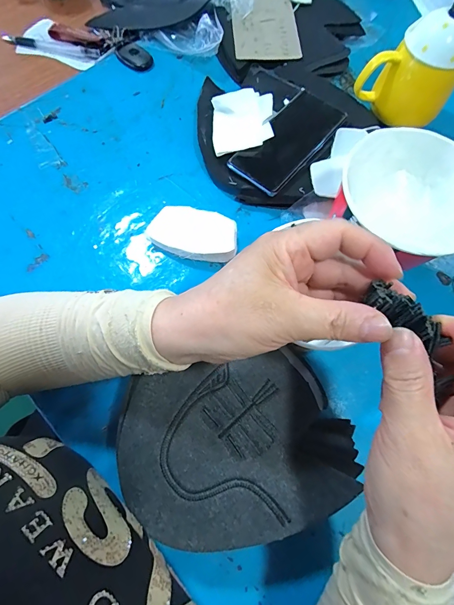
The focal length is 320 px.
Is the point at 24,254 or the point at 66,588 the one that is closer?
the point at 66,588

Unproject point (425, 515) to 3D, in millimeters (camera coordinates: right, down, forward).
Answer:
(92, 99, 148)

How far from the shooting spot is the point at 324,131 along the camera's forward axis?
39.0cm

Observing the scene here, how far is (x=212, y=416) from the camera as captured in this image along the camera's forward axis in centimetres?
26.1

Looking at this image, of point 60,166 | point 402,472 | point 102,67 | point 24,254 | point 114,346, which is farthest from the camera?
point 102,67

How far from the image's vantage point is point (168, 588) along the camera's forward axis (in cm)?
20.0

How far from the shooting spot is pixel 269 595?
273mm

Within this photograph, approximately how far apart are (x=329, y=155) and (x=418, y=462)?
35.6 cm

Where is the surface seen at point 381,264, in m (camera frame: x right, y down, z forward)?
(0.086, -0.021, 0.178)

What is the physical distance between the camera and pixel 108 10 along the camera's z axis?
0.482 metres

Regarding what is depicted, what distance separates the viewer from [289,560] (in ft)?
0.920

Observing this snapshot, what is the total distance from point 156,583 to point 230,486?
0.073 m

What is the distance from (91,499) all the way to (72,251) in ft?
0.871

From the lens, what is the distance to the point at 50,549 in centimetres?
17.5

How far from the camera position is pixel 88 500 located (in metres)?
0.208

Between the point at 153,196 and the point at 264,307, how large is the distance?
0.288m

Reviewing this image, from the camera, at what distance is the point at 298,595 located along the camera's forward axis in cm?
27.2

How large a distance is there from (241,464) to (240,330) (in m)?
0.138

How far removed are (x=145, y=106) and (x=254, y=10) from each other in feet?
0.710

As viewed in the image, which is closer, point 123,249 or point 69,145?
point 123,249

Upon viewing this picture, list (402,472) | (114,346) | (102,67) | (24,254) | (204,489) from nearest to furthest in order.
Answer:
(402,472), (114,346), (204,489), (24,254), (102,67)

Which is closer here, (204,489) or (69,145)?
(204,489)

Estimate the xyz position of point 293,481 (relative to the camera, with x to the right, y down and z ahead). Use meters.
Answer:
(0.051, 0.136, 0.243)
